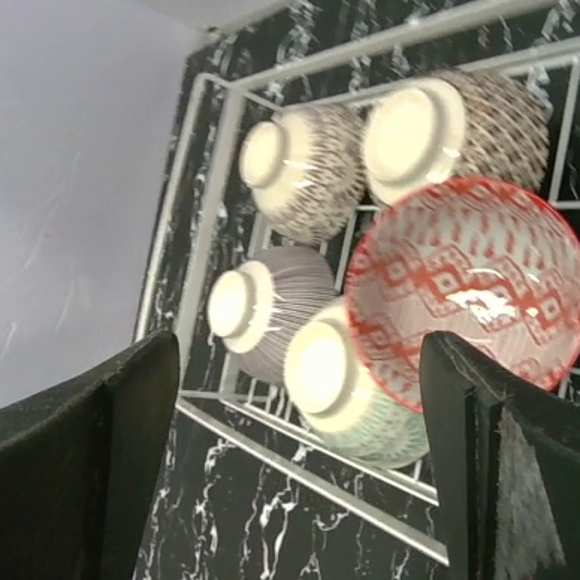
Operator: Is the brown-and-white bowl near (x=447, y=124) left or right of the robot hand?
Robot: right
Operator: How far is the red bowl near (x=474, y=259) laterally from where the fingertips are, in mm?
Robot: right by 90 mm
Operator: What's the remaining forward stroke to the red bowl near (x=474, y=259), in mm?
Robot: 131 mm
Operator: How far must the jaws travel forward to reach the level of the brown-and-white bowl near (x=447, y=124), in mm?
Robot: 174 mm
